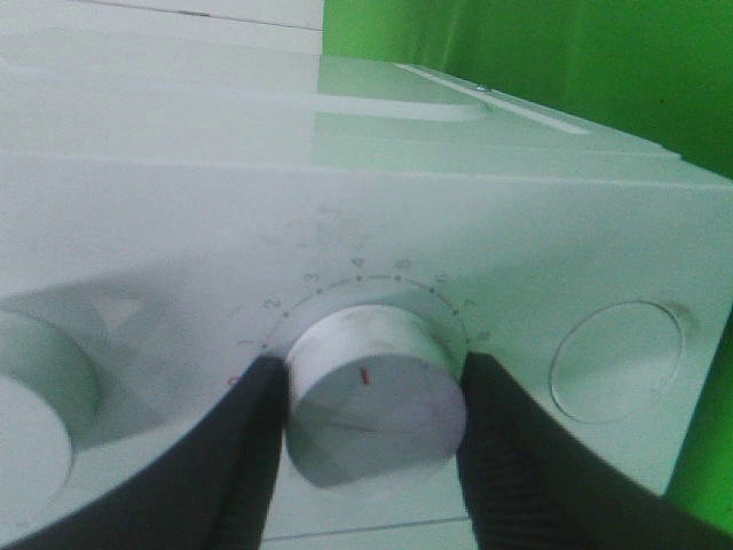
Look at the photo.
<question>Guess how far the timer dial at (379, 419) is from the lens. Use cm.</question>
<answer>10.6 cm</answer>
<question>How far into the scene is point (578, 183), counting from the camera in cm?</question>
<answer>11.8 cm</answer>
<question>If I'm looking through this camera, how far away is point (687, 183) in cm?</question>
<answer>12.6 cm</answer>
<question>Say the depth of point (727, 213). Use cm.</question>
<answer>12.9 cm</answer>
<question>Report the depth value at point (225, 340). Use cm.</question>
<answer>11.2 cm</answer>
